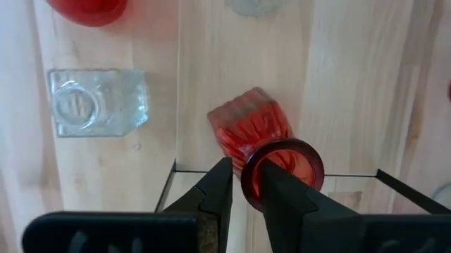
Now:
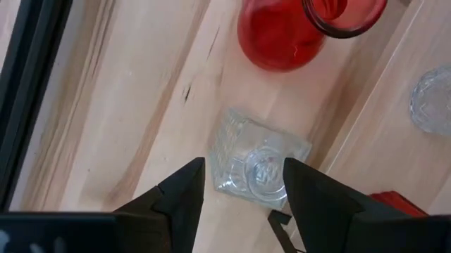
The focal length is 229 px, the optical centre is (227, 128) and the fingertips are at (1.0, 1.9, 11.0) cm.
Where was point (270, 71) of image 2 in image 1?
[105, 24]
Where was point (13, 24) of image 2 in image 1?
out of view
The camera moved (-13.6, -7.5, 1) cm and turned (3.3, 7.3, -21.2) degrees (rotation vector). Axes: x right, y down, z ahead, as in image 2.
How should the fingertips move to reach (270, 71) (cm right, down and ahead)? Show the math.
Match in image 1: (105, 24)
Lens distortion: small
Without the rotation = (105, 24) rotated by (-3.3, -7.3, 21.2) degrees = (117, -10)
Disparity in x = 117 - 270 = -153 px
Pixels from centre = 117 - 227 = -110 px
Depth = (focal length · move right - pixels from centre · move ahead) / disparity = (229 · (-13.6) - (-110) · 1) / (-153) = (-3114.4 - (-110)) / (-153) = -3004.4 / (-153) = 19.6 cm
Right of the camera = (x - centre x) · depth / focal length = (270 - 227) · 19.6 / 229 = 3.7 cm
Down from the camera = (y - centre y) · depth / focal length = (71 - 128) · 19.6 / 229 = -4.9 cm
Offset = (right, down, depth) - fingertips = (3.7, -4.9, 19.6) - (1.0, 1.9, 11.0) = (2.7, -6.8, 8.6) cm
Between the fingers? no
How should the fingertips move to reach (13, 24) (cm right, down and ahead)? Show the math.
Match in image 1: out of view, so can't triangulate
Estimated depth ≈ 16.8 cm
Right of the camera ≈ -15.8 cm
Down from the camera ≈ -7.8 cm
Offset = (right, down, depth) - fingertips = (-15.8, -7.8, 16.8) - (1.0, 1.9, 11.0) = (-16.8, -9.7, 5.8) cm
Between the fingers? no
